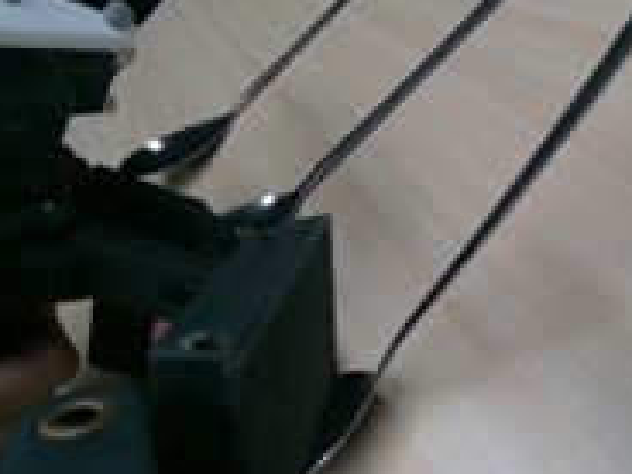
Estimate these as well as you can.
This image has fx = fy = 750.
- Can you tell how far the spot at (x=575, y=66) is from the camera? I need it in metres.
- 0.201m.
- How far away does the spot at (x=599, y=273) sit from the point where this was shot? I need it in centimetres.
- 16.1cm.
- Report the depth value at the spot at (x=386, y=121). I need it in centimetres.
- 25.5cm.
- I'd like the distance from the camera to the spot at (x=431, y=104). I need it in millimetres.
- 242mm.
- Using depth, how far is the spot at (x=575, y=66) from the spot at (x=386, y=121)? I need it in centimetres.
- 7.3cm.
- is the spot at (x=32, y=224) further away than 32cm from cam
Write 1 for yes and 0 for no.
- 0
